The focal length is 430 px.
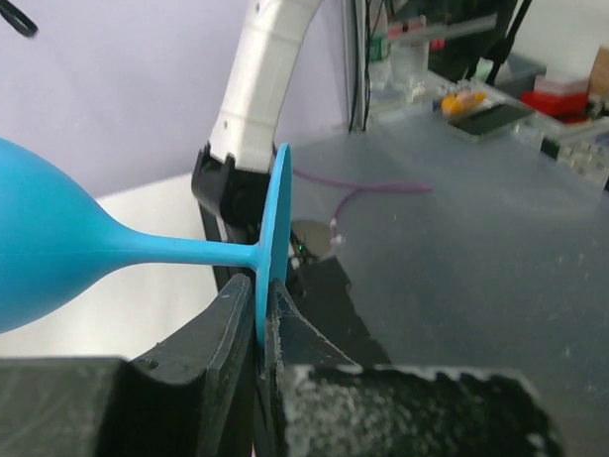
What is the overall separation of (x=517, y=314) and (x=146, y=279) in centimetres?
44.2

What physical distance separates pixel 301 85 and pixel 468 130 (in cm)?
29.3

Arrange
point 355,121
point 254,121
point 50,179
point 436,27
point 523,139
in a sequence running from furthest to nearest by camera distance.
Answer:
1. point 436,27
2. point 355,121
3. point 523,139
4. point 254,121
5. point 50,179

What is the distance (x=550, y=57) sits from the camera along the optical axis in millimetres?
2428

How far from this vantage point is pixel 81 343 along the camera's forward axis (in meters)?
0.481

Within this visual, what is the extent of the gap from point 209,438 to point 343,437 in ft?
0.104

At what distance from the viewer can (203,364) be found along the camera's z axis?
7.4 cm

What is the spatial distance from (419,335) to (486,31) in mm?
1261

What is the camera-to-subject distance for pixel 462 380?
1.31 inches

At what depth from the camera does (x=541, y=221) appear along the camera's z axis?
22.03 inches

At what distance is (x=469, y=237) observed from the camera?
1.807 ft

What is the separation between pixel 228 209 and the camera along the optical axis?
46.2 centimetres

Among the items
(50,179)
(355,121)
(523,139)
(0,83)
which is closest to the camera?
(50,179)

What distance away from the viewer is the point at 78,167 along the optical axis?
72.8 centimetres

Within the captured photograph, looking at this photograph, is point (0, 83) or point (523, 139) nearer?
point (0, 83)

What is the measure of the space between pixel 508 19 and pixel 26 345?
149.2cm

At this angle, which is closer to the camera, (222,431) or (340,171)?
(222,431)

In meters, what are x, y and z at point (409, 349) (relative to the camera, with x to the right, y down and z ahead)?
(0.103, 0.121, 0.433)

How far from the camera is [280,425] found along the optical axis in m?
0.031

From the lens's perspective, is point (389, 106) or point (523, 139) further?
point (389, 106)

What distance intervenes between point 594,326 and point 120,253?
1.514ft

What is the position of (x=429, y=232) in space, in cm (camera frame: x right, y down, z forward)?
(15.9, 0.5, 56.5)

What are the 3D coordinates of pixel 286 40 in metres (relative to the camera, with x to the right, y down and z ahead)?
(-0.019, -0.186, 0.426)
